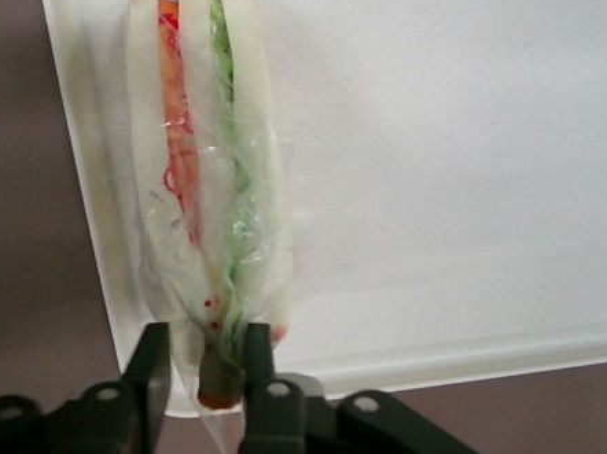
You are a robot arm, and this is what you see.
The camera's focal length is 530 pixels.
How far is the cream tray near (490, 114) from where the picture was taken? 24.8 cm
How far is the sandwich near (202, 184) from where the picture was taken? 16.1 cm
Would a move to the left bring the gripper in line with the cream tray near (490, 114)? nope
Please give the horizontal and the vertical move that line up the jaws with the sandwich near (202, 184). 1.0 cm left; 4.9 cm up
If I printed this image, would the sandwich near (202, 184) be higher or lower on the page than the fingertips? higher
